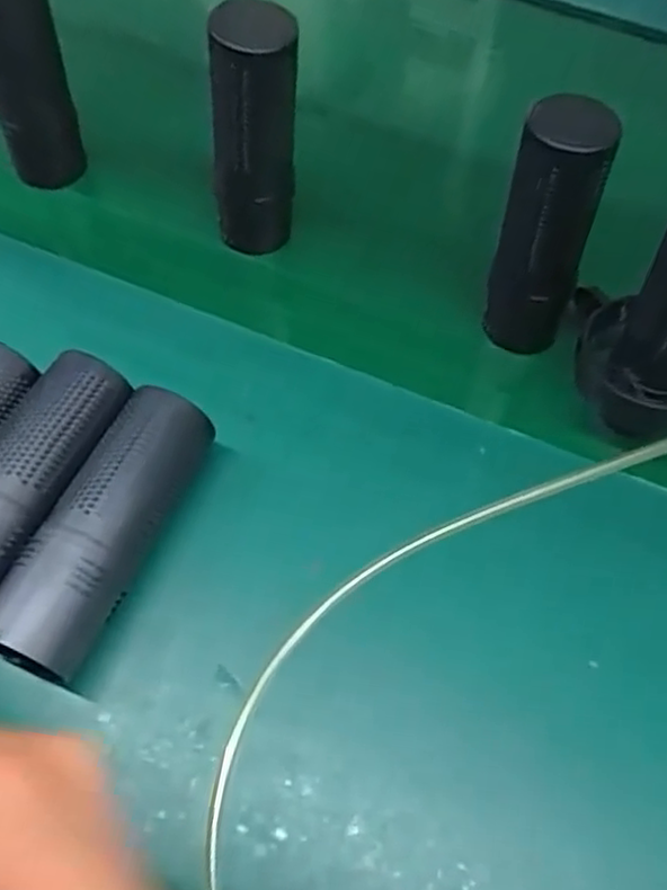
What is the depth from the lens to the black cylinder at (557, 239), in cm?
48.8
